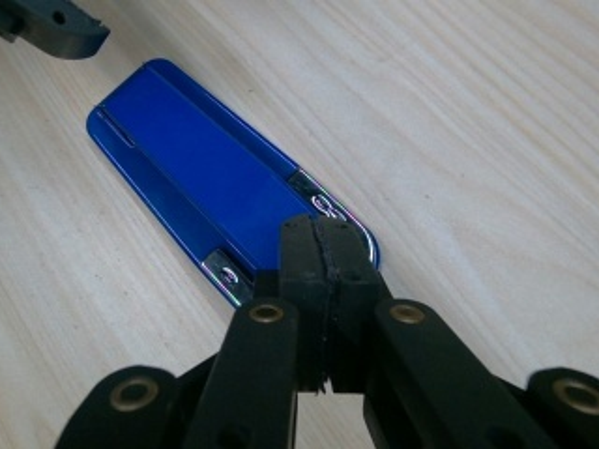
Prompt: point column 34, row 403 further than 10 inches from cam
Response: No

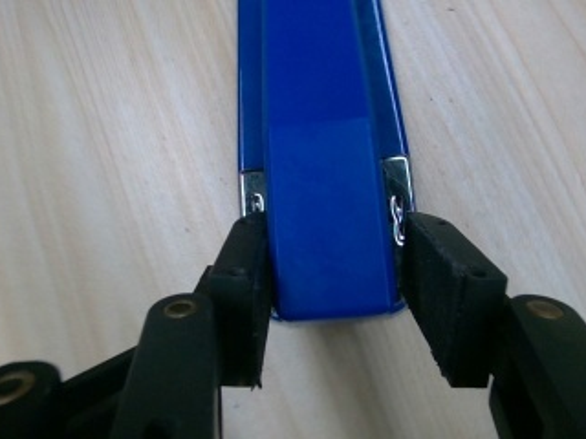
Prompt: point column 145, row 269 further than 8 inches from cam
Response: No

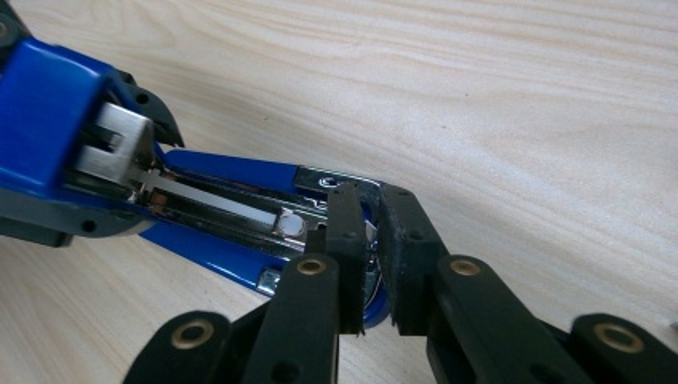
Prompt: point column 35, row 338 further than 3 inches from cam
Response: Yes

